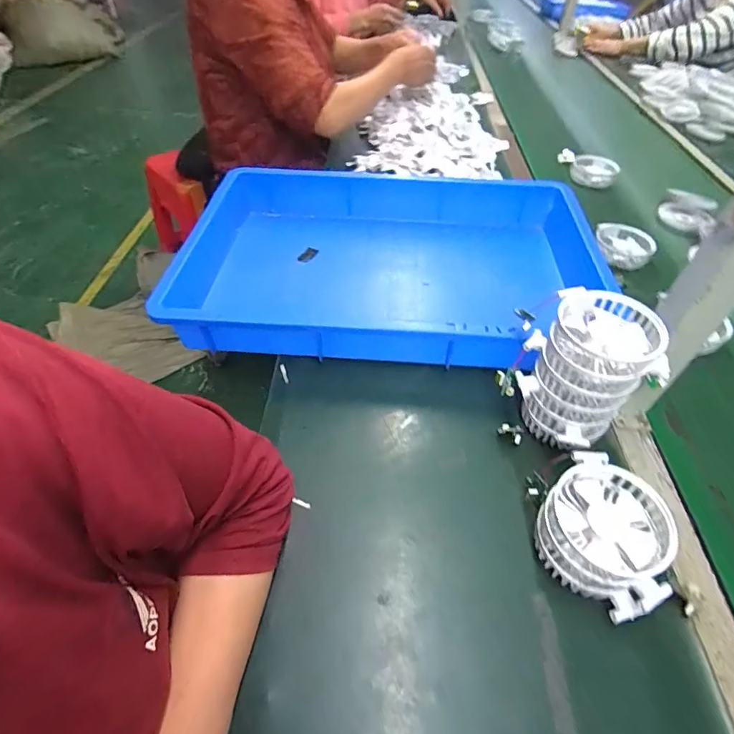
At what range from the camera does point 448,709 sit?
0.32 m

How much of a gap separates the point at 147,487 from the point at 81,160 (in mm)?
2642

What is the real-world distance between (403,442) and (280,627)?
0.21 m

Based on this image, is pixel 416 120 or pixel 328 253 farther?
pixel 416 120

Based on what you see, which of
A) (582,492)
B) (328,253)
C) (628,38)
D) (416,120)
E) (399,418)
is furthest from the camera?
(628,38)

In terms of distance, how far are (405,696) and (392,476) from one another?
185mm

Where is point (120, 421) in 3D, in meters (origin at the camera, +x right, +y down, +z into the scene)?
(-0.127, 0.028, 0.218)

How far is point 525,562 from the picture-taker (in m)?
0.38

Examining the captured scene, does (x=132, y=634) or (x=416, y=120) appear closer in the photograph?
(x=132, y=634)

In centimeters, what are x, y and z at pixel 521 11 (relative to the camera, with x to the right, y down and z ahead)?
(64.8, -149.4, 179.0)

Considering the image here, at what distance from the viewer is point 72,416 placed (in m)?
0.19

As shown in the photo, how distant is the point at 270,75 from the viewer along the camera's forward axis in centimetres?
83.7

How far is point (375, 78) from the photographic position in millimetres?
892

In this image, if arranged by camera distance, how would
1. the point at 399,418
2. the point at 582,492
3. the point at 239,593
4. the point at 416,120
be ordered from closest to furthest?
the point at 239,593 < the point at 582,492 < the point at 399,418 < the point at 416,120

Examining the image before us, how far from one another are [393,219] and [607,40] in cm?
139.7

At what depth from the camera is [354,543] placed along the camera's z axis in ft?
1.34

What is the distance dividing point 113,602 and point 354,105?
0.97m

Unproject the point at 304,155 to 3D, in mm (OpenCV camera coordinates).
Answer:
(-144, -486, 976)

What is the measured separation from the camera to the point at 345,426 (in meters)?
0.49

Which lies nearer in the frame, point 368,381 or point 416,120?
point 368,381

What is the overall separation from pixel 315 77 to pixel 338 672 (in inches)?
36.23

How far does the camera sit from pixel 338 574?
38.9 centimetres

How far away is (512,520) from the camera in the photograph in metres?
0.41
